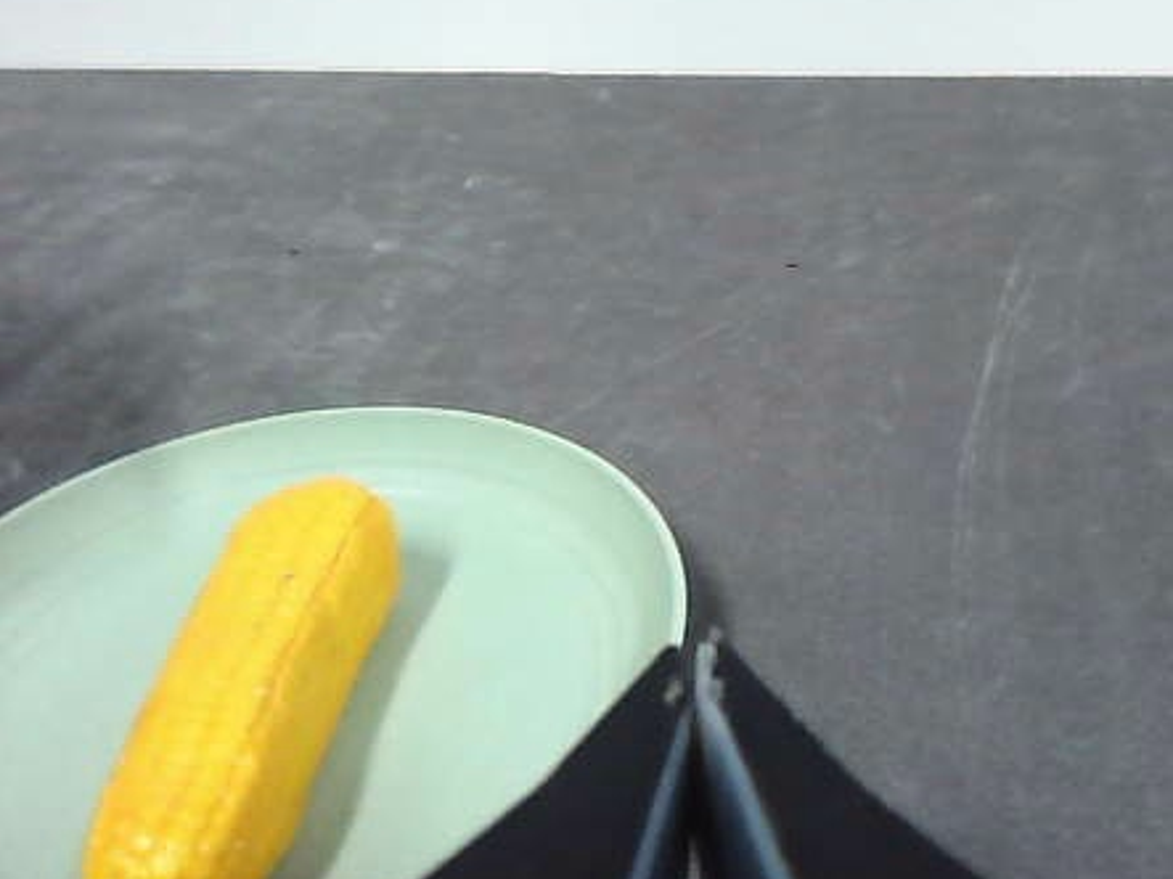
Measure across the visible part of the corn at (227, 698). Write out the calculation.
Real size: about 3.8 cm
Edge pixels: (164, 670), (326, 743)
Apparent size = sqrt((326 - 164)^2 + (743 - 670)^2) = 178 px
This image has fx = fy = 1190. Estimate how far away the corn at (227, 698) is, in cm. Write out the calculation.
Distance = focal length * real size / apparent size = 1190 * 3.8 / 178 = 25.4 cm
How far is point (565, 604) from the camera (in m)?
0.32
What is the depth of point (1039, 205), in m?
0.56
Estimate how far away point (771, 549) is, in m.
0.35
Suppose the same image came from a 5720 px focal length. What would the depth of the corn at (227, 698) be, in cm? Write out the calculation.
Distance = focal length * real size / apparent size = 5720 * 3.8 / 178 = 122.1 cm
